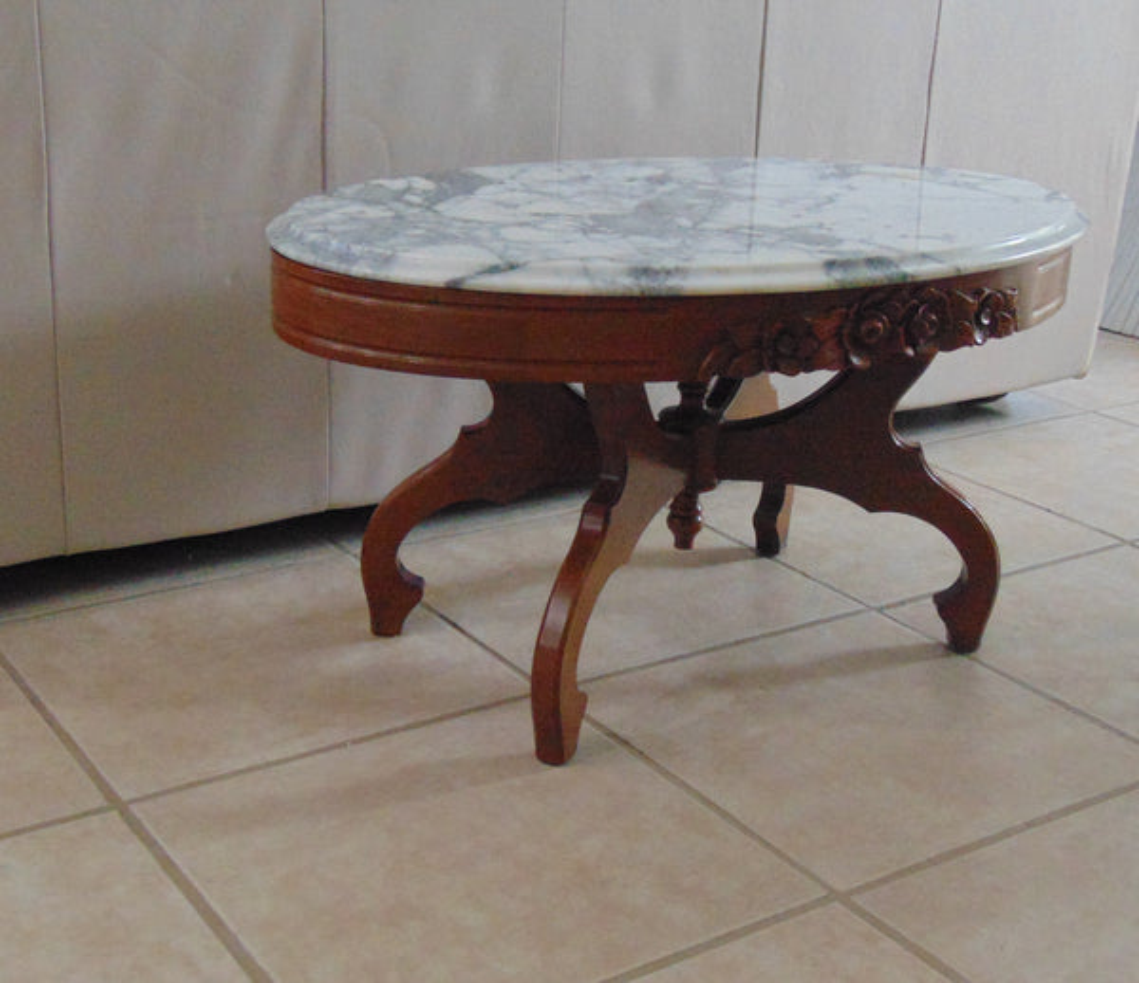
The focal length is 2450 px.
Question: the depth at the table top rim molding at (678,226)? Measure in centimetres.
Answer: 227.2 cm

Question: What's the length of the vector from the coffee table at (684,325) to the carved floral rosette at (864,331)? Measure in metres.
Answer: 0.174 m

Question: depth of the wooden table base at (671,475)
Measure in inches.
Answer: 95.1 in

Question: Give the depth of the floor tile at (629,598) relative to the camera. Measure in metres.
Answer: 2.690 m

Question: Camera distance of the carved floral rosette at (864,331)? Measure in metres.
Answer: 2.193 m

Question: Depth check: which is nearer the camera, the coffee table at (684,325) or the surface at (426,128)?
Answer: the coffee table at (684,325)

